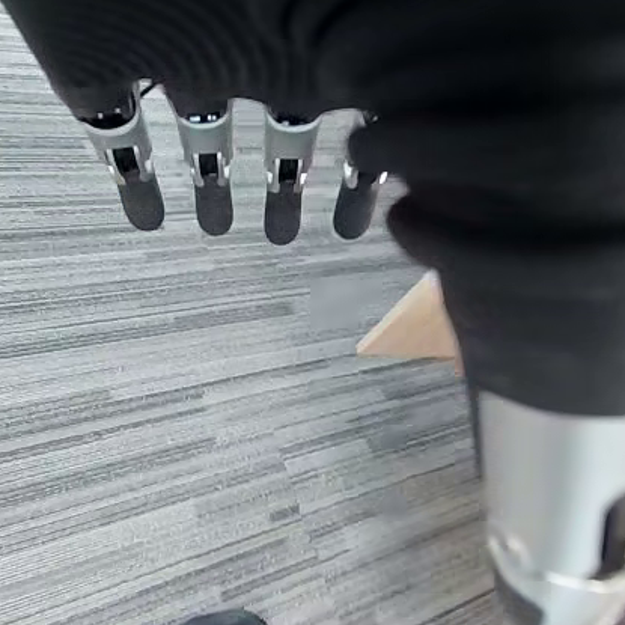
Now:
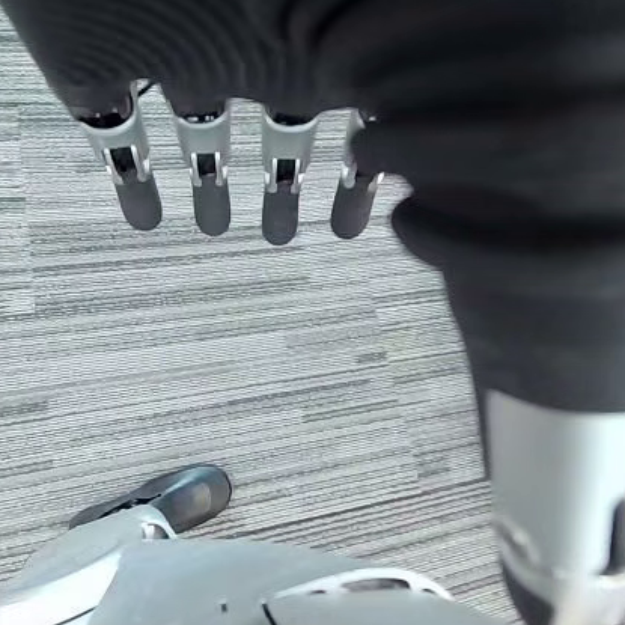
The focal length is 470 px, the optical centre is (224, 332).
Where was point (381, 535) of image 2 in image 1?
out of view
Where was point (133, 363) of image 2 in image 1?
[28, 566]
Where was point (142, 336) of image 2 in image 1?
[39, 532]
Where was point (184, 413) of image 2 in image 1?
[88, 618]
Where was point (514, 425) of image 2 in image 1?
on the gripper
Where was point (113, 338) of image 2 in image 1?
[6, 539]
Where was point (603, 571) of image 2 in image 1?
on the gripper
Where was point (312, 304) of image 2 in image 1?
[220, 467]
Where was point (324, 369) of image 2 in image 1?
[239, 537]
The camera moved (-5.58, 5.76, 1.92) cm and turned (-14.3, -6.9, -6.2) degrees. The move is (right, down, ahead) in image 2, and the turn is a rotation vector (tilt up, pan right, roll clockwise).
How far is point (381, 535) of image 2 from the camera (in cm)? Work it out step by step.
Match in image 1: out of view, so can't triangulate
Depth ~ 55.3 cm
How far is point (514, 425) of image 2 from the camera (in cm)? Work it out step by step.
Match in image 1: it moves with the camera, so can't triangulate
Depth ~ 6.6 cm
